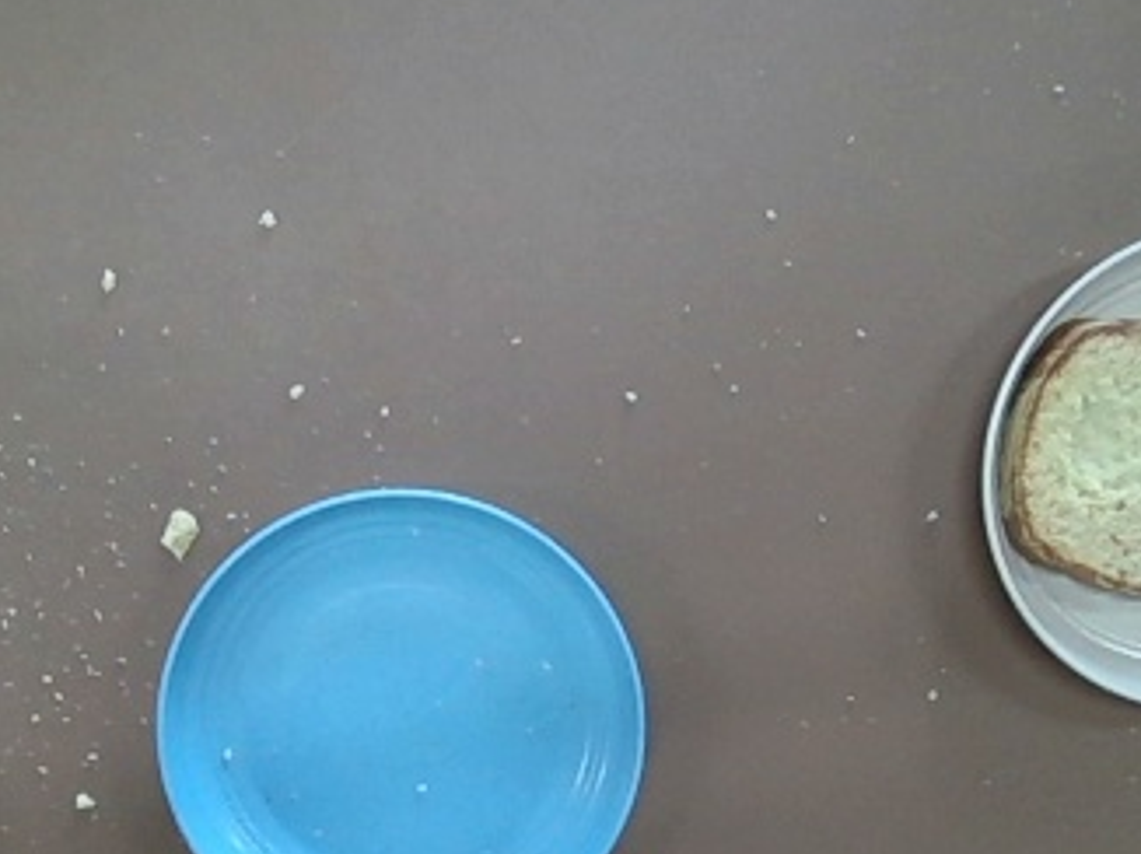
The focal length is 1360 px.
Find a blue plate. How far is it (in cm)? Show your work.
Position in the image: (397, 680)
Endpoints: (159, 728), (642, 728)
Span in the image = 642 − 159 = 483 px
Real span ≈ 19.7 cm
Distance = focal length × real span ÷ span in the image = 1360 × 19.7 ÷ 483 = 55.5 cm
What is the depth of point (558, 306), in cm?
55.2
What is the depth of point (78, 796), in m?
0.575
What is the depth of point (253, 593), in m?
0.552
